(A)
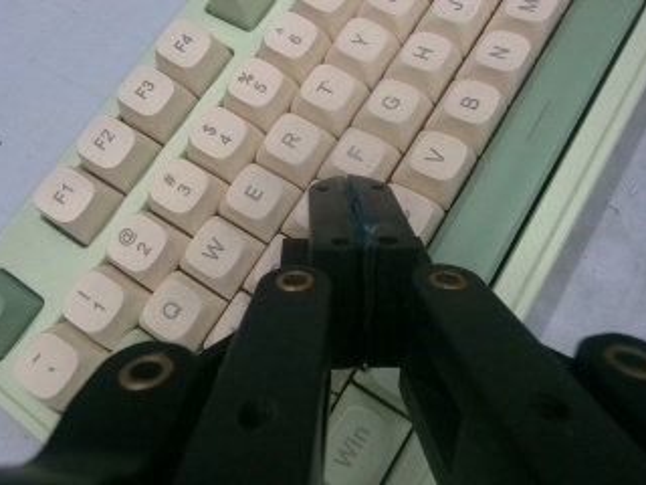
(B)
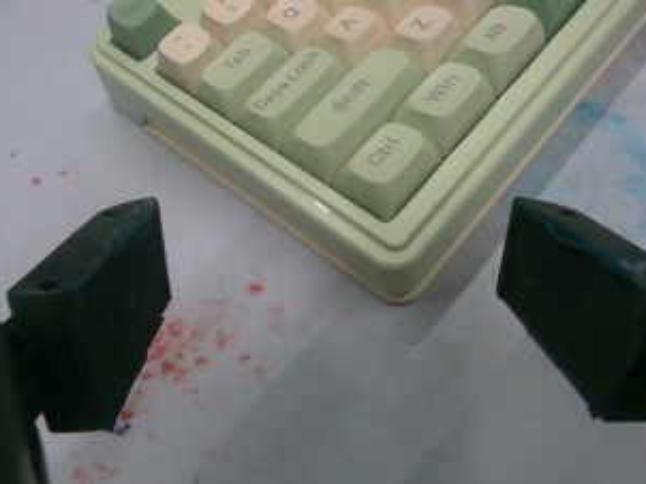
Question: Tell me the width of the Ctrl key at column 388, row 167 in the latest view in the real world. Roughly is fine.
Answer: 1 inch.

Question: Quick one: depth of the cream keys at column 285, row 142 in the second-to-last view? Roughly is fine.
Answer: 5 inches.

